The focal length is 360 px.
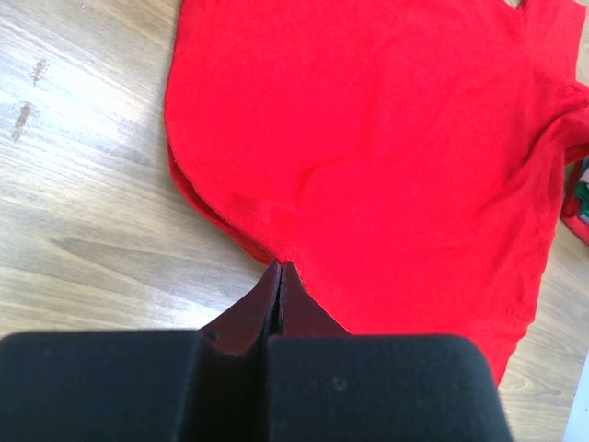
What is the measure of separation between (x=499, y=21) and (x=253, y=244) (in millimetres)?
419

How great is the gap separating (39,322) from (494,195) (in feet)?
1.625

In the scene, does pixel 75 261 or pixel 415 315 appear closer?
pixel 75 261

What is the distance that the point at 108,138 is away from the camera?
0.800 ft

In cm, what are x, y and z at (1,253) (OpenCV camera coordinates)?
(-18.3, 1.8, 22.1)

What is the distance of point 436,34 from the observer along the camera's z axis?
390 millimetres

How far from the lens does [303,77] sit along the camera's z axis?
31.3cm

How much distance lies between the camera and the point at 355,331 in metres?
0.370

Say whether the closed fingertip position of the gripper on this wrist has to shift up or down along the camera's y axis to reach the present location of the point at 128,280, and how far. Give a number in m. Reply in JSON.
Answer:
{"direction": "down", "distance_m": 0.021}

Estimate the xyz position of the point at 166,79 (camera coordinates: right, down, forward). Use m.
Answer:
(-0.095, -0.105, 0.259)

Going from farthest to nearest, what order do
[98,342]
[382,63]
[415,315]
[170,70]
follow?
[415,315] > [382,63] > [170,70] > [98,342]

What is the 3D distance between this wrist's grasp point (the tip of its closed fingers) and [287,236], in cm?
17.1

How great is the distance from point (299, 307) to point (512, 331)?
1.687 ft

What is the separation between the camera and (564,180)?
568mm

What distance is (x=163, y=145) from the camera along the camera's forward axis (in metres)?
0.262

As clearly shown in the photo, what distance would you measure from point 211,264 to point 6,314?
5.26 inches

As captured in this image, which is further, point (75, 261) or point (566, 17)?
point (566, 17)

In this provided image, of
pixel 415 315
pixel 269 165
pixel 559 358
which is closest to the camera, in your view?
pixel 269 165

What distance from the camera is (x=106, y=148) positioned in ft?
0.800

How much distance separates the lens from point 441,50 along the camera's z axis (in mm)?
396

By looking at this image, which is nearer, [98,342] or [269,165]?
[98,342]

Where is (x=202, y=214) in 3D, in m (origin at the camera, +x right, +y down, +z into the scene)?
(-0.072, -0.009, 0.274)

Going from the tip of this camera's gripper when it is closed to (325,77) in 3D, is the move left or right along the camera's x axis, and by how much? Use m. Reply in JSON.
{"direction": "right", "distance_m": 0.032}

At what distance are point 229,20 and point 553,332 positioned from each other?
0.670 metres

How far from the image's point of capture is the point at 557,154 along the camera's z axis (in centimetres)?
52.3

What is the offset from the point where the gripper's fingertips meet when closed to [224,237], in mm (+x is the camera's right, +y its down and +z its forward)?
(-53, -9, 143)

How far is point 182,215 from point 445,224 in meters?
0.301
